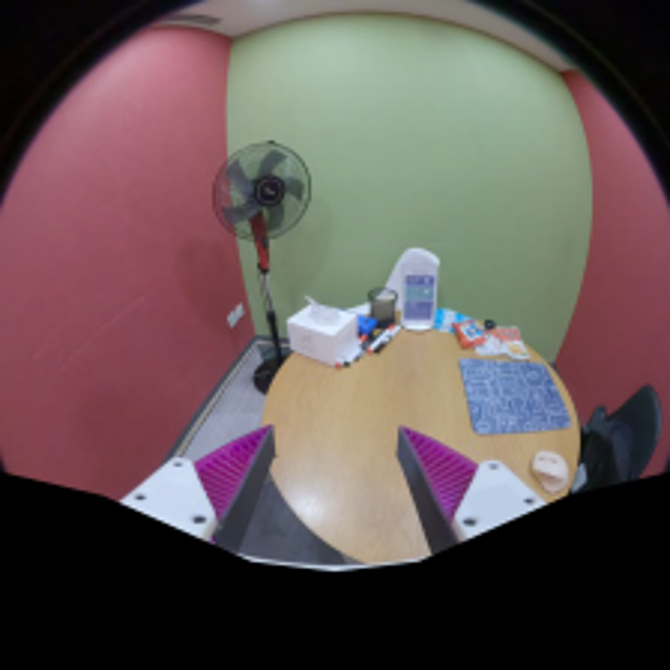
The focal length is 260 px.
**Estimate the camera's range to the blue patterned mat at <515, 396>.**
50.8 cm

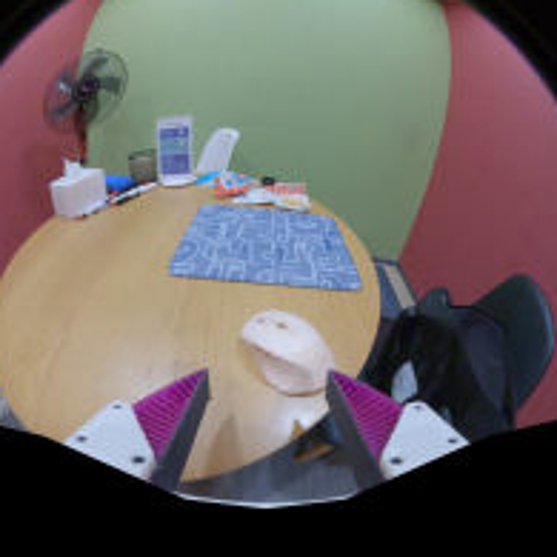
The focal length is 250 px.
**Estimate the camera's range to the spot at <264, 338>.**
24.9 cm

